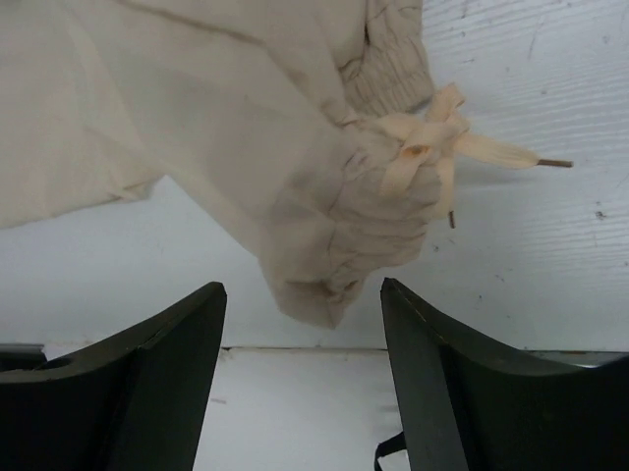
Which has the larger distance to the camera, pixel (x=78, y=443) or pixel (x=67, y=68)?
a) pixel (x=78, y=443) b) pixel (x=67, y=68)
b) pixel (x=67, y=68)
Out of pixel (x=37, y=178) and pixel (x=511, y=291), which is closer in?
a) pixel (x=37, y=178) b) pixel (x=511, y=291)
b) pixel (x=511, y=291)
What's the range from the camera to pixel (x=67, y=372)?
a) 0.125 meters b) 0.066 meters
b) 0.066 meters
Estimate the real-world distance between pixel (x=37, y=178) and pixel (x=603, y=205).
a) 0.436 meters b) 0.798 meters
a) 0.436 meters
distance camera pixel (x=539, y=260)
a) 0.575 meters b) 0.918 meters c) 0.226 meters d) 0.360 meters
c) 0.226 meters
